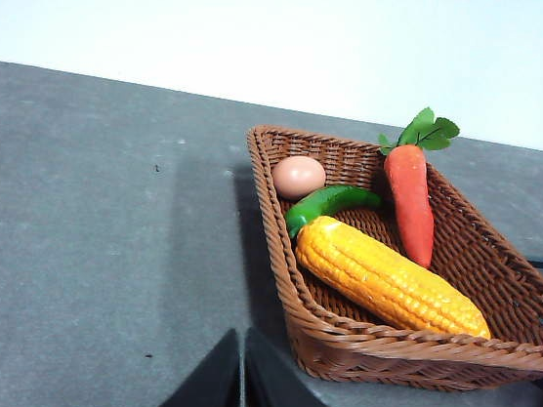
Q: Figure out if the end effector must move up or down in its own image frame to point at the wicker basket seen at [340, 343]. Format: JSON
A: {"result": "down"}
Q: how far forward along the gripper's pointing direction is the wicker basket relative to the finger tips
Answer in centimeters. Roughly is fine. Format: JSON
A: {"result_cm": 8}
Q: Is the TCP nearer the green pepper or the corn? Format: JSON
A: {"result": "corn"}
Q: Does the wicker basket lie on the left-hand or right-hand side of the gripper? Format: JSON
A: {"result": "right"}
